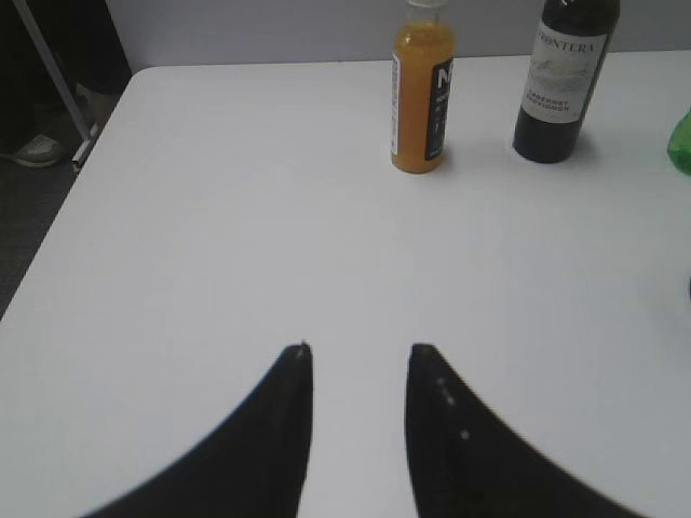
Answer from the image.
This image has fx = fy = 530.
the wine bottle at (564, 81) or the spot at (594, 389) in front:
the spot at (594, 389)
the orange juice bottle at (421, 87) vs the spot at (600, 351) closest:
the spot at (600, 351)
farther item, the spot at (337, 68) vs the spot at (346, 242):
the spot at (337, 68)
